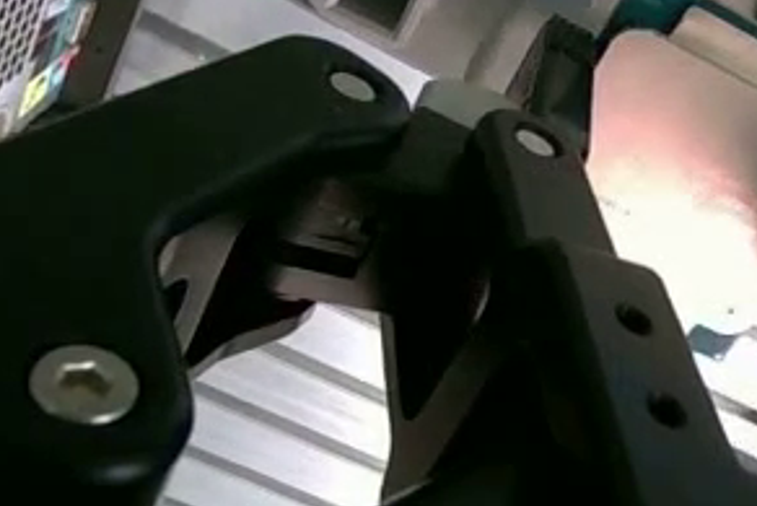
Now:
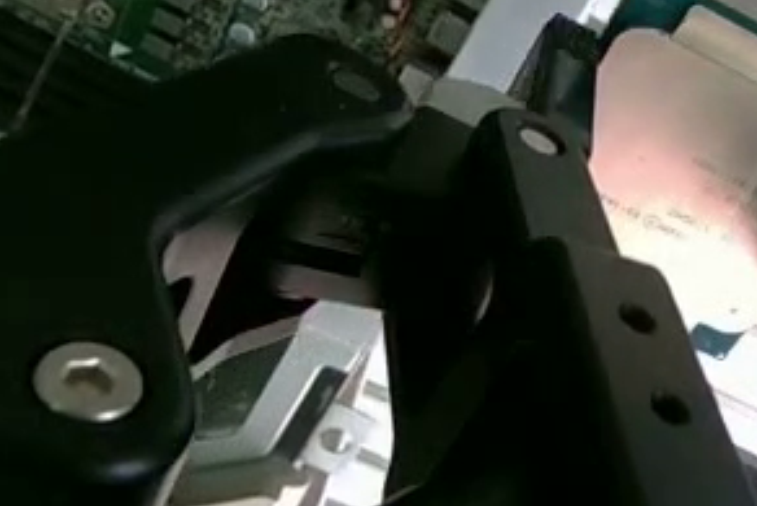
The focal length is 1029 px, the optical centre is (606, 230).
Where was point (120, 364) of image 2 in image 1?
on the gripper
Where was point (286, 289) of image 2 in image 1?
on the gripper
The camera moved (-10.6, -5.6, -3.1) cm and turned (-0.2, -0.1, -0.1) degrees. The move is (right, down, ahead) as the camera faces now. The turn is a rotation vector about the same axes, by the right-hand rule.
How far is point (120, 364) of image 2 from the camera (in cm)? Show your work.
Match in image 1: it moves with the camera, so can't triangulate
Depth by eye ≈ 6.8 cm
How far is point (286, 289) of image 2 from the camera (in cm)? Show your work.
Match in image 1: it moves with the camera, so can't triangulate
Depth by eye ≈ 10.8 cm
